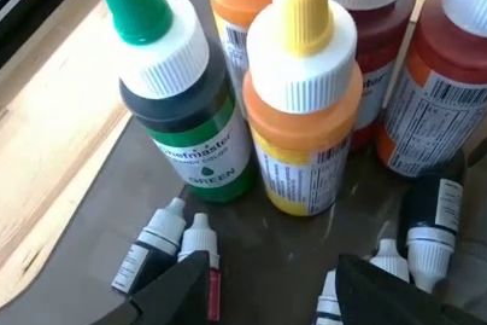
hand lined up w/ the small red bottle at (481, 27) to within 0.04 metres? no
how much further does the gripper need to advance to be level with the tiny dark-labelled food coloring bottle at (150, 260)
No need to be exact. ~5 centimetres
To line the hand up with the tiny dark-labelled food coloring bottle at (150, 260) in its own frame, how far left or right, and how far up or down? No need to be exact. 5 centimetres to the left, then 2 centimetres down
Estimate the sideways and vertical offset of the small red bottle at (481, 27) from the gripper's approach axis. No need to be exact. 5 centimetres to the right, then 6 centimetres up
